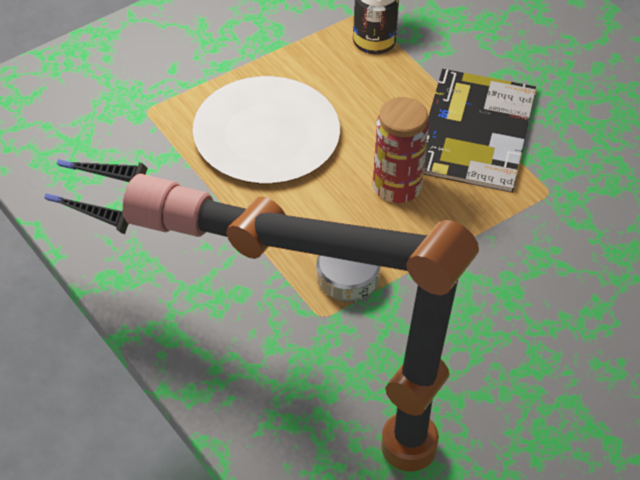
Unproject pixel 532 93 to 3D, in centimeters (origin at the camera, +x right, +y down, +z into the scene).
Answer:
(31.6, -21.8, 210.4)

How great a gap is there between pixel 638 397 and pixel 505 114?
1.643ft

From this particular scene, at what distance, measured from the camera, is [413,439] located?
1.67 metres

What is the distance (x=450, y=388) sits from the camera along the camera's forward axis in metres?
1.78

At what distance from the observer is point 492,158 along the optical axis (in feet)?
6.62

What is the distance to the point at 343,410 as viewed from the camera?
1757 mm

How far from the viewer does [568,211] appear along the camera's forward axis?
1972 mm

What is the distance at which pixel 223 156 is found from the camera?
2.01 m

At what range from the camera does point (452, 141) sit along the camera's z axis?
203.8 cm

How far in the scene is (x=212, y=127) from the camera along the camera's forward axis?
6.712ft

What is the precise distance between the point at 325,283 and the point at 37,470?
36.07 inches

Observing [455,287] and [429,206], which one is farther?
[429,206]

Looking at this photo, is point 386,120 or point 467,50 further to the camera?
point 467,50

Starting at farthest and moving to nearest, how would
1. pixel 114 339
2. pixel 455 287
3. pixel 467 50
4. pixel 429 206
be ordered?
pixel 467 50, pixel 429 206, pixel 114 339, pixel 455 287

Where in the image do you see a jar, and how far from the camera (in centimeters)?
(400,149), 188.4 centimeters

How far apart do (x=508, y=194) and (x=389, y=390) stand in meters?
0.49

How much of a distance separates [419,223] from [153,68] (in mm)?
491

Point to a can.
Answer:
[346, 278]

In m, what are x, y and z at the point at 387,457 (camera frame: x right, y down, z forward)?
(0.081, 0.261, 1.700)
